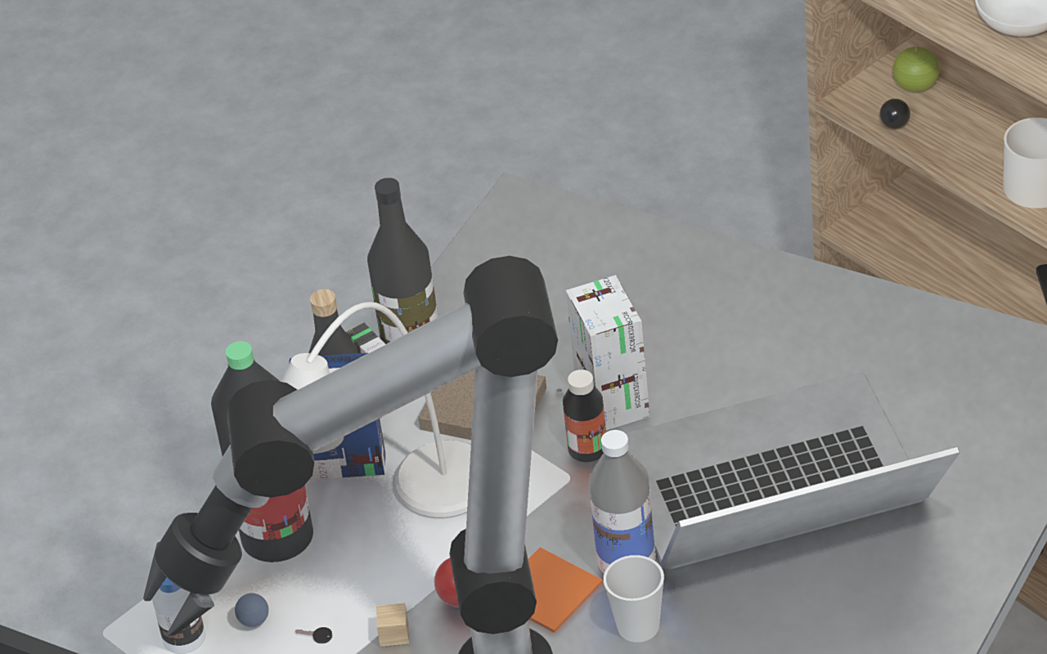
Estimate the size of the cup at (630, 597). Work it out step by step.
Real size ≈ 9.8 cm
Edge pixels: (627, 639), (635, 555)
Size in the image = √((635 − 627)² + (639 − 555)²) = 84 px
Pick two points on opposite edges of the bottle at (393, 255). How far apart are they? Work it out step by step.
Real size ≈ 7.4 cm
Edge pixels: (367, 259), (427, 250)
Size in the image = √((427 − 367)² + (259 − 250)²) = 61 px
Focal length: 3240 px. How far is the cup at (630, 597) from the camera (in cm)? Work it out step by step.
Depth = focal length × real size ÷ size in the image = 3240 × 9.8 ÷ 84 = 378.0 cm
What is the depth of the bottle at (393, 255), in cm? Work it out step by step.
Depth = focal length × real size ÷ size in the image = 3240 × 7.4 ÷ 61 = 393.0 cm
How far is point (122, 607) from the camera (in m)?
4.981
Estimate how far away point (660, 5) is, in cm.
593.8
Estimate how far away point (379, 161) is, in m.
5.690
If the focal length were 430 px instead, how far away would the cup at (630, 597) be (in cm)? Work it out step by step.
Depth = focal length × real size ÷ size in the image = 430 × 9.8 ÷ 84 = 50.2 cm
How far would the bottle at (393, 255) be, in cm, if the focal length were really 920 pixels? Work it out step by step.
Depth = focal length × real size ÷ size in the image = 920 × 7.4 ÷ 61 = 111.6 cm
